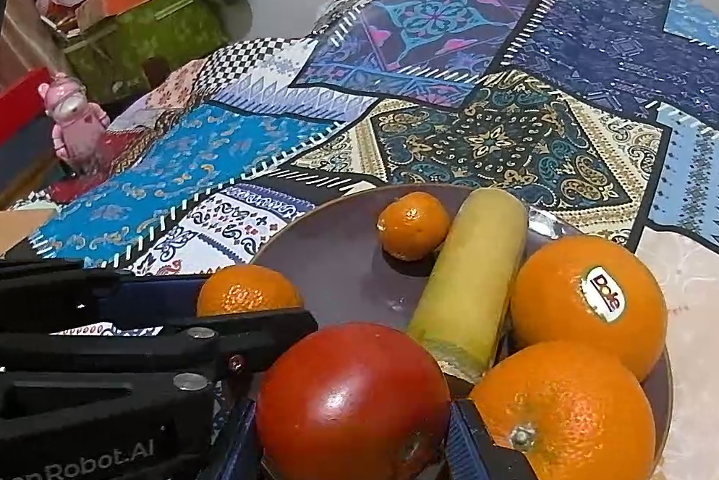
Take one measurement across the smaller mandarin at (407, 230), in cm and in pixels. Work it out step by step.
Actual span ≈ 3.5 cm
Opposite edges: (384, 250), (441, 202)
Span in the image = √((441 - 384)² + (250 - 202)²) = 75 px
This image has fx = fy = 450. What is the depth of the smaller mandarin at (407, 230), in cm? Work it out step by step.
Depth = focal length × actual span / span in the image = 450 × 3.5 / 75 = 21.0 cm
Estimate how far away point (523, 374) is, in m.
0.12
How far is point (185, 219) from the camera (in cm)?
27.2
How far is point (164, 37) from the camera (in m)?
1.17
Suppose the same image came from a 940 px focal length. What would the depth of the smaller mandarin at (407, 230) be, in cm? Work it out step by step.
Depth = focal length × actual span / span in the image = 940 × 3.5 / 75 = 43.9 cm
